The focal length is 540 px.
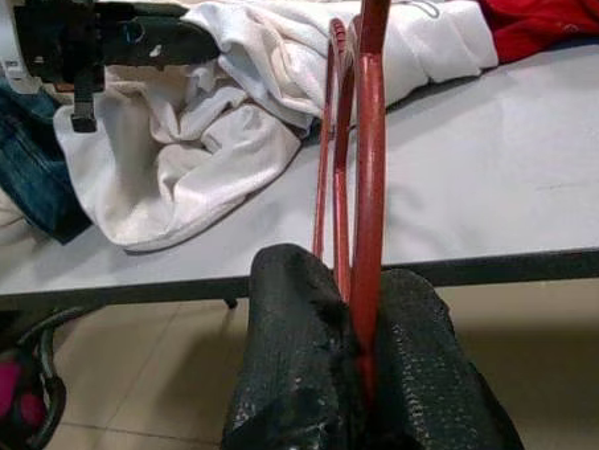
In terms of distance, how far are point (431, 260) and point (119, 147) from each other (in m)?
0.22

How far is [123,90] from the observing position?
35.8 centimetres

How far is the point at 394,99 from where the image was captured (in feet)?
1.15

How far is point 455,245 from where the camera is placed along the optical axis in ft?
0.76

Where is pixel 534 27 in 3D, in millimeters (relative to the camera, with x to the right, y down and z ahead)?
(145, -122, 330)

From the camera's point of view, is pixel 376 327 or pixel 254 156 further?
pixel 254 156

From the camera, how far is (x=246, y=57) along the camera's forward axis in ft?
1.09

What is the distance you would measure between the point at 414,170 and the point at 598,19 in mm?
140

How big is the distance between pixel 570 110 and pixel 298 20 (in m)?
0.17

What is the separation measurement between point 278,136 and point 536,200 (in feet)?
0.53

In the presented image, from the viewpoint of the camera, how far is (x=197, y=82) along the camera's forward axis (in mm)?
351

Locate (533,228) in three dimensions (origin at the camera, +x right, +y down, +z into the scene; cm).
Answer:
(9.8, 0.1, 22.1)

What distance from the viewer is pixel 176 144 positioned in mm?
353

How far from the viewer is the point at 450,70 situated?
336 mm

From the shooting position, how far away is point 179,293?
305 mm

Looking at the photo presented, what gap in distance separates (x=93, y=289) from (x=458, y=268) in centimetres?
22.1

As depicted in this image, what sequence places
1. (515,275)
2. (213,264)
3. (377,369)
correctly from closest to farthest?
(377,369) → (515,275) → (213,264)

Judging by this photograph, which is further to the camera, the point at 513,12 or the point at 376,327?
the point at 513,12

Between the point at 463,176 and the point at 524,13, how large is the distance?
145 mm

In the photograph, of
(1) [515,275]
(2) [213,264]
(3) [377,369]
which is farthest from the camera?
(2) [213,264]

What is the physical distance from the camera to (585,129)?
256mm

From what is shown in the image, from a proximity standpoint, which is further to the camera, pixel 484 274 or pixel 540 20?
pixel 540 20

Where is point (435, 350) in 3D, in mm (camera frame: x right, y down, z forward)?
(16, 15, 63)
